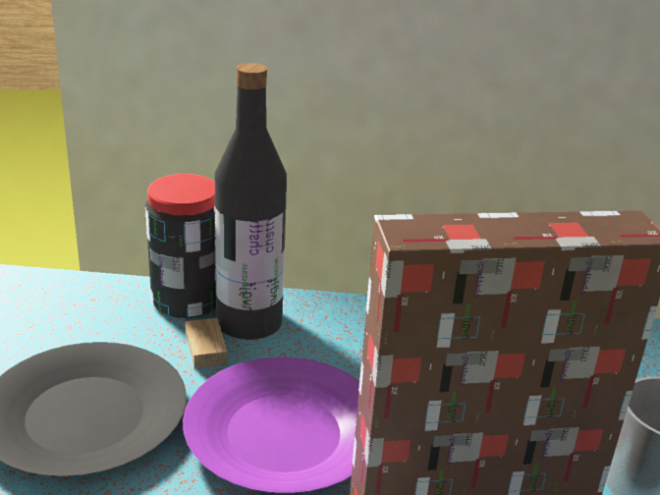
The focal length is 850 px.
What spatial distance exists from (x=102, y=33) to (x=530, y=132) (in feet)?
2.089

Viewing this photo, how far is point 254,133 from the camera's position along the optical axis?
2.815ft

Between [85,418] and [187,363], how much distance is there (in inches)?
5.05

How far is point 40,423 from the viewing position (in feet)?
2.672

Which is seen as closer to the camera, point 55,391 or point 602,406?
point 602,406

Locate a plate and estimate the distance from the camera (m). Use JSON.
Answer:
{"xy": [275, 424], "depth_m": 0.831}

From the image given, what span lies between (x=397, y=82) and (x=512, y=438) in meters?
0.687

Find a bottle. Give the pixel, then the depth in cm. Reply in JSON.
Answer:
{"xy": [249, 218], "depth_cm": 88.1}

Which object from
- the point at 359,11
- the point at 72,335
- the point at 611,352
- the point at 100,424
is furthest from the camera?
the point at 359,11

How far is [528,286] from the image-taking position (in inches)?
23.40

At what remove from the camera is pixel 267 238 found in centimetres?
89.9

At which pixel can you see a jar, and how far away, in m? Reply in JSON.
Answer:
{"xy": [182, 245], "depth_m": 0.931}

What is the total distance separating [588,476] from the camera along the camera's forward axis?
2.295ft

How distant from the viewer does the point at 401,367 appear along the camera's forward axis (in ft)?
2.018

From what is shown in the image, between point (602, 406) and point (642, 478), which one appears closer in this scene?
point (602, 406)

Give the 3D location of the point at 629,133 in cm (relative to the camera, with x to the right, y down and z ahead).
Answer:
(43.5, -16.7, 124.6)

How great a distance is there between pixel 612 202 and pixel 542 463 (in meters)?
0.712

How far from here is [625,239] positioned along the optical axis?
59.6 centimetres

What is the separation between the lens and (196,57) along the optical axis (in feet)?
4.048

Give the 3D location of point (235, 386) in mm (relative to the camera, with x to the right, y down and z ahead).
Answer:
(-96, 141, 865)
